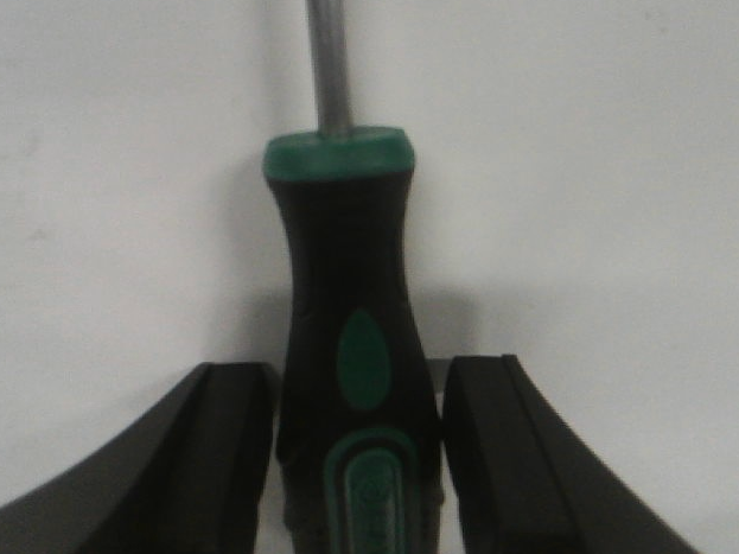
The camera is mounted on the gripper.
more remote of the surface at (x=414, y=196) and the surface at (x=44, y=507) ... the surface at (x=414, y=196)
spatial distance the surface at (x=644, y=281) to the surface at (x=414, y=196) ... 0.054 m
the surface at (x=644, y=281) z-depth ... 0.130 m
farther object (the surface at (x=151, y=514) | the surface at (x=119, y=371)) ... the surface at (x=119, y=371)
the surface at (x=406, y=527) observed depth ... 0.105 m
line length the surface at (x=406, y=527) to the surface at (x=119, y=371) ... 0.067 m
